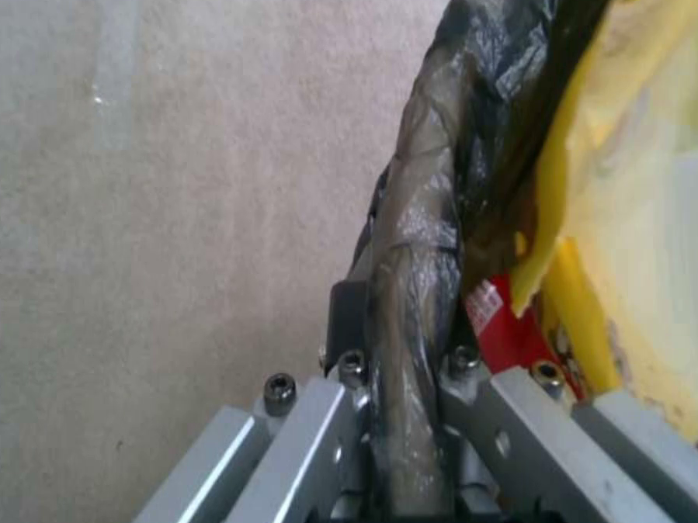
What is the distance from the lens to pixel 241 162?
50.9 cm

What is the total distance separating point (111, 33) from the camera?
52.9 centimetres

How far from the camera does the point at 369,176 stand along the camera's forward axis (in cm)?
54.4

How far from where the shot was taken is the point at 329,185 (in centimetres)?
52.7

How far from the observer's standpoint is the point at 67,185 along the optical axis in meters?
0.454

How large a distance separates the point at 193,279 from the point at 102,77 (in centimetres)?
25.4

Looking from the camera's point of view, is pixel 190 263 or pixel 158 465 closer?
pixel 158 465

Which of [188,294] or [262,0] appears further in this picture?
[262,0]

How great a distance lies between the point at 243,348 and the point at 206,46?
34.4cm

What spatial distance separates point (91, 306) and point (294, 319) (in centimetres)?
22.4

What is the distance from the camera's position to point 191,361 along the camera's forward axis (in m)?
0.426

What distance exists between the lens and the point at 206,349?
1.418 feet

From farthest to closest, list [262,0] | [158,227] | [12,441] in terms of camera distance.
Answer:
[262,0]
[158,227]
[12,441]

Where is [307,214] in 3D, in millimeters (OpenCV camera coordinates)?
(-55, -47, 506)

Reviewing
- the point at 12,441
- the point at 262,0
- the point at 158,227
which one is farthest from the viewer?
the point at 262,0

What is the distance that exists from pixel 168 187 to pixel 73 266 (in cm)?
12.3

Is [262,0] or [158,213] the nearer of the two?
[158,213]

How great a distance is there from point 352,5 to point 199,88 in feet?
0.934

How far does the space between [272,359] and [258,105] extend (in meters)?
0.275

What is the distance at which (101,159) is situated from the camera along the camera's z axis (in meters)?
0.471

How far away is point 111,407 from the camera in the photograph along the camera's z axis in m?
0.396

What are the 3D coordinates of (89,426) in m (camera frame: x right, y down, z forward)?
(-0.264, 0.126, 0.388)

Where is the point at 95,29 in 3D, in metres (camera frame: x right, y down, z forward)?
(-0.352, -0.243, 0.527)
